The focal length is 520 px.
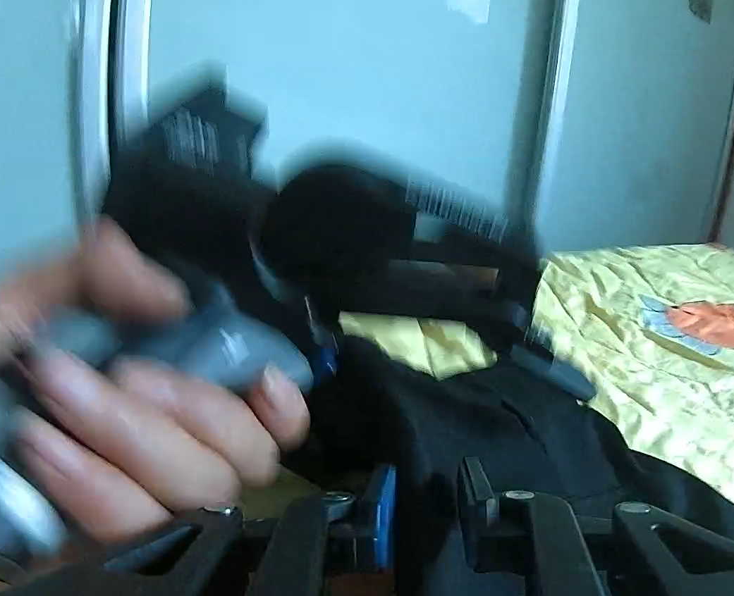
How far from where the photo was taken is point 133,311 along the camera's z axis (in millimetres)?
148

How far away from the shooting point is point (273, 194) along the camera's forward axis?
165 mm

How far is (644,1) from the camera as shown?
0.87m

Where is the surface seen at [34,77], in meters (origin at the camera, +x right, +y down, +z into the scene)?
(-0.431, -0.289, 0.537)

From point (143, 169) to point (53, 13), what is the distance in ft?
1.92

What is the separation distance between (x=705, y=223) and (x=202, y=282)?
150.9 cm

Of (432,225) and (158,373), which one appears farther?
(432,225)

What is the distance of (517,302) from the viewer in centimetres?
18.1

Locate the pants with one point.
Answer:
[491, 425]

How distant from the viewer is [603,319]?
1.297 feet

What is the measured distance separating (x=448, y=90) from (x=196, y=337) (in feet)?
2.55

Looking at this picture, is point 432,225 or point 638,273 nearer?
point 432,225

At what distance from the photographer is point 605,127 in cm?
95.9

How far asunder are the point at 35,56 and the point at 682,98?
1.28 m

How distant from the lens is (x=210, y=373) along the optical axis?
0.15 metres

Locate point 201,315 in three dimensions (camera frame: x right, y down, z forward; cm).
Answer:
(-5.2, 0.5, 16.1)

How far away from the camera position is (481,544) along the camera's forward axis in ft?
0.28

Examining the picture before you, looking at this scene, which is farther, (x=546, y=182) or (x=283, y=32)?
(x=546, y=182)
